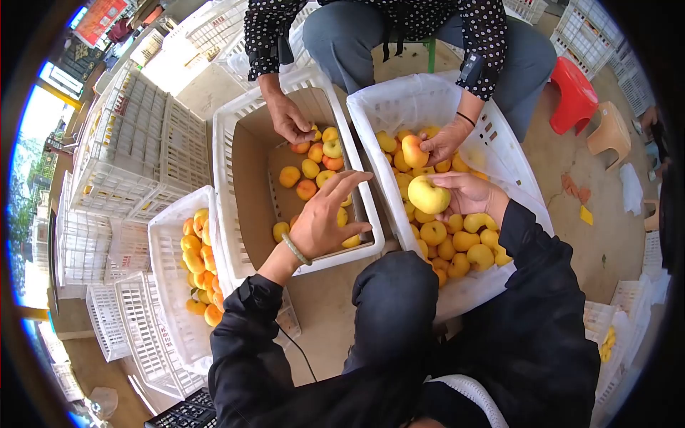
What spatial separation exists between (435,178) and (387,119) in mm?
291

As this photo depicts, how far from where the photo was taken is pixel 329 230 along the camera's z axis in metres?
0.28

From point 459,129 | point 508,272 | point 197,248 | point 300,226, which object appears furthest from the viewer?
point 197,248

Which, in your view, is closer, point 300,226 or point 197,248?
point 300,226

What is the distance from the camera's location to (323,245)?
0.28 meters

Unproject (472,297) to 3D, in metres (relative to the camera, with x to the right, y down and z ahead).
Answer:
(0.244, 0.146, 0.343)

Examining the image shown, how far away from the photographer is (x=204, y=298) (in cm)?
61.1

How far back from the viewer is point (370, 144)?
413mm

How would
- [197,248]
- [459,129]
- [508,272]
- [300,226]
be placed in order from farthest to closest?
[197,248]
[459,129]
[508,272]
[300,226]

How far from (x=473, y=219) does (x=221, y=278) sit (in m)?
0.65

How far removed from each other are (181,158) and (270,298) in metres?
0.74

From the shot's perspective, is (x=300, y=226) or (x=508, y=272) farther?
(x=508, y=272)

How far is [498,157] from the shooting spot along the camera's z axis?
44.1cm

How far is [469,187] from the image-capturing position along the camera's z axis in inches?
11.79

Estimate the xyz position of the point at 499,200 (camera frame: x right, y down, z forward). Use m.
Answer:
(0.249, -0.032, 0.284)

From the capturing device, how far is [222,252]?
0.45 metres

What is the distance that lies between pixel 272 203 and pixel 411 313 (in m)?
0.64

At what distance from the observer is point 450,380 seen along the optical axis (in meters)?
0.20

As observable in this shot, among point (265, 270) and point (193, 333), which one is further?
point (193, 333)

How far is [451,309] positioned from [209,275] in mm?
646

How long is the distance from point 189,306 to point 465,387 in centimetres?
78.0

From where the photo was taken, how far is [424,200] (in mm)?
315

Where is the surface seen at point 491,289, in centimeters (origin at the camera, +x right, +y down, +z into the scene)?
(28.0, 13.0, 33.0)
